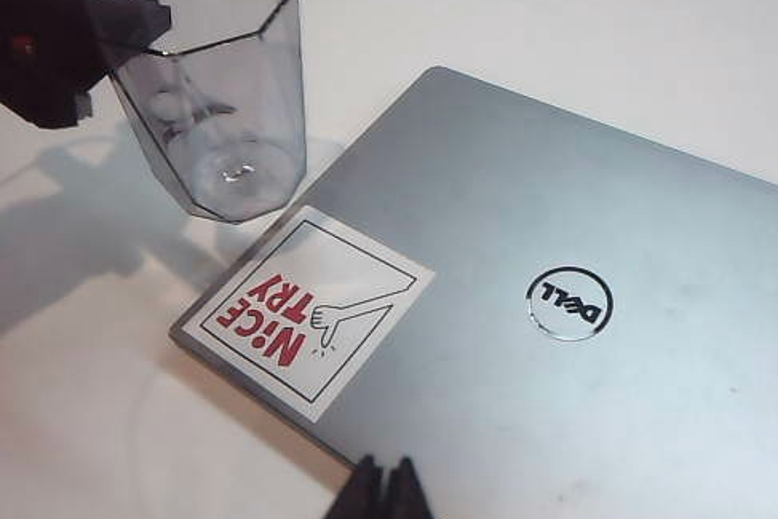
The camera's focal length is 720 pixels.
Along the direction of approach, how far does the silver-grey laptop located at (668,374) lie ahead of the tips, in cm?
16.8 centimetres
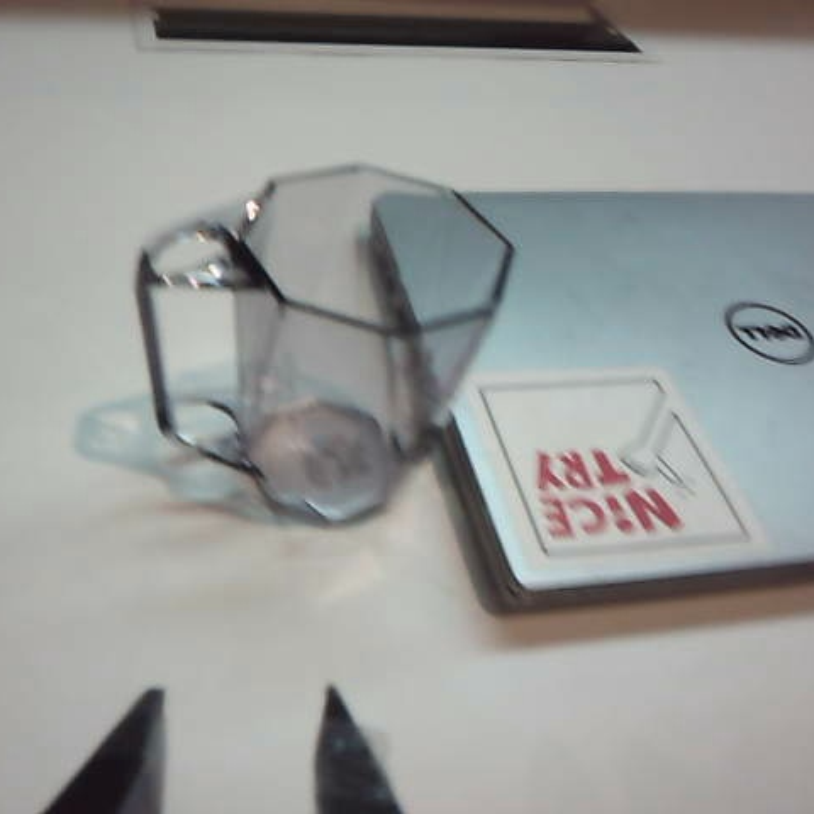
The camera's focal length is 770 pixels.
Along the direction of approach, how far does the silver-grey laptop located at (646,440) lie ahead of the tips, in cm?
18.7 centimetres
